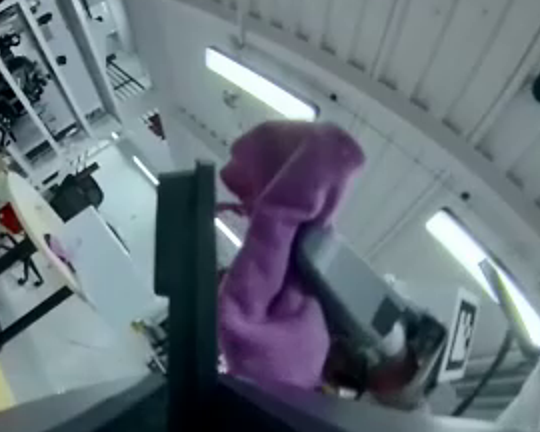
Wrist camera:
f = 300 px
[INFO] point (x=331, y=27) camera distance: 1.93 m
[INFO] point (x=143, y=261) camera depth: 4.43 m
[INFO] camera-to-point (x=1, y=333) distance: 1.19 m
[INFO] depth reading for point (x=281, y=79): 2.55 m
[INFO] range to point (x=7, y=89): 2.04 m
